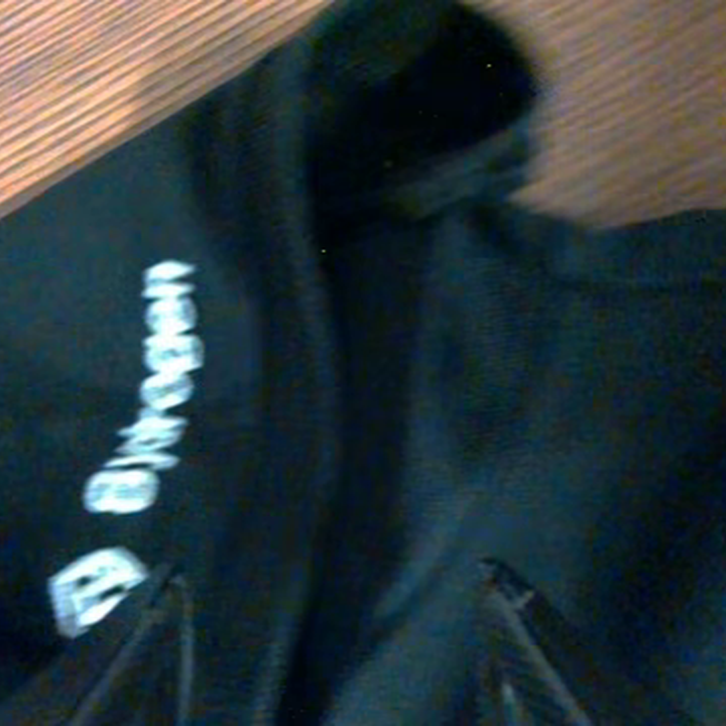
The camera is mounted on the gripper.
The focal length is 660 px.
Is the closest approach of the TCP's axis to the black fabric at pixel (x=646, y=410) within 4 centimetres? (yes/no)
No.

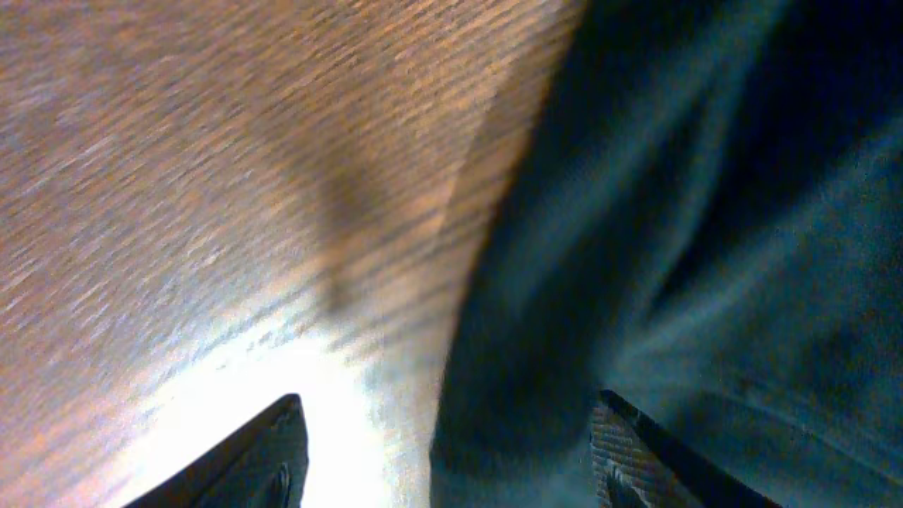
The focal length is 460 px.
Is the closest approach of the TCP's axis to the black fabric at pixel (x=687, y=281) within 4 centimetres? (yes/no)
No.

